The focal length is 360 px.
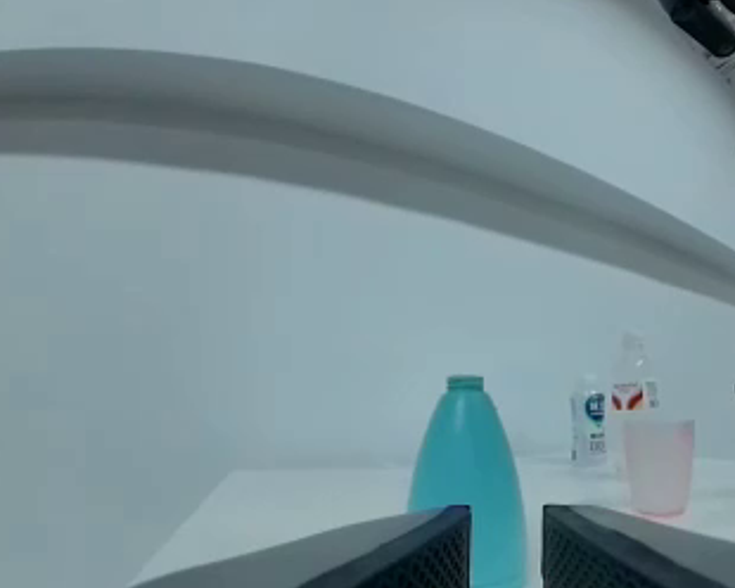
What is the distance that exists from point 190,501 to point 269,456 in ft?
0.56

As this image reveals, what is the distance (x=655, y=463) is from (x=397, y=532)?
0.31 meters

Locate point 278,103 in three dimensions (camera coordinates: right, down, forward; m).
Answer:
(-0.220, -0.426, 0.821)

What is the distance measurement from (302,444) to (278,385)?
4.82 inches

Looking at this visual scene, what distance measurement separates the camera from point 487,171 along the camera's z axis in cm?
93.0

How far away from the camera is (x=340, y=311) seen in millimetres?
784

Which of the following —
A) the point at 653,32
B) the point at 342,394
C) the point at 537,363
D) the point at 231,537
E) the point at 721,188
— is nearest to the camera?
the point at 231,537

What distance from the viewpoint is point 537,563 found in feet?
0.67

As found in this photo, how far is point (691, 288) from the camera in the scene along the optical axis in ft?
3.43

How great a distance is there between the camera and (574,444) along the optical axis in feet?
1.80

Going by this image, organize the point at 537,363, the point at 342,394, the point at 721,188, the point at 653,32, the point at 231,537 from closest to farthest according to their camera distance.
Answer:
the point at 231,537
the point at 342,394
the point at 537,363
the point at 721,188
the point at 653,32

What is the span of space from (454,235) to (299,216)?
365 mm

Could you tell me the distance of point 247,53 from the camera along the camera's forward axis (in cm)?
73.1

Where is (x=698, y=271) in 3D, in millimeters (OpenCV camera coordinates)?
(1360, -139, 1083)

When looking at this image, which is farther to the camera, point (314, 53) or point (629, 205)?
point (629, 205)

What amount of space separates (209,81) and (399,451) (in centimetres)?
88.9

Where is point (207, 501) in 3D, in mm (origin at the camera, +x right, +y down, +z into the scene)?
(-207, 237, 408)

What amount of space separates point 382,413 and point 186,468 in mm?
394

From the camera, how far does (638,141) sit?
974 millimetres

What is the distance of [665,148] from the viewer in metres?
1.01

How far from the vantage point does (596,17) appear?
1173mm

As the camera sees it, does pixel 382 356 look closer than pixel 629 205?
Yes

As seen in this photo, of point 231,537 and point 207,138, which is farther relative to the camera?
point 207,138
